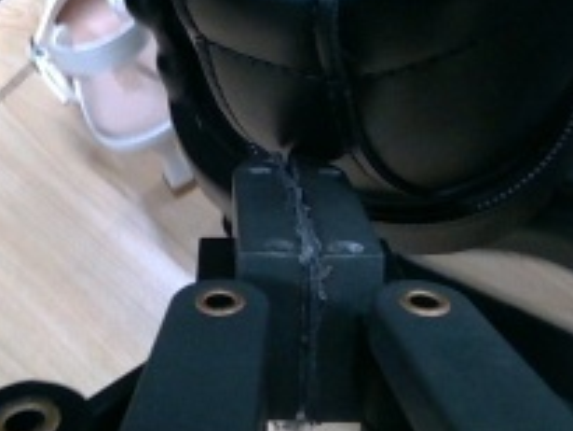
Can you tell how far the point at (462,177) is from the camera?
13.7 centimetres.
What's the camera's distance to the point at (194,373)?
6.1 centimetres.
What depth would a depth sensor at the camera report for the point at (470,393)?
6.0 centimetres.
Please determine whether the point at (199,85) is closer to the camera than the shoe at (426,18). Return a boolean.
False
